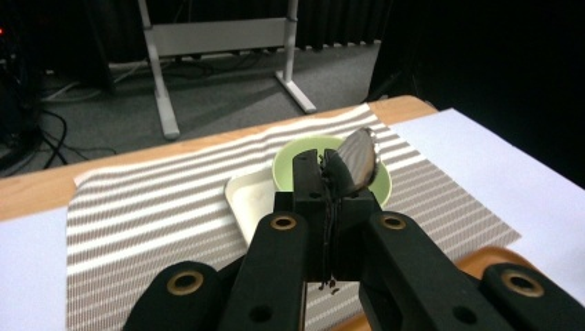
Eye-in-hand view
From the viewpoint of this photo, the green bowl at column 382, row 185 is 30.4 centimetres away.
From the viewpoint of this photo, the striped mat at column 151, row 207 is 33.2 centimetres away.
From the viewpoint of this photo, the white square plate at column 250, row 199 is 35.1 centimetres away.
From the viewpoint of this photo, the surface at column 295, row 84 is 186.7 centimetres away.
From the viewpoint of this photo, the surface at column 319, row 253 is 8.0 centimetres away.
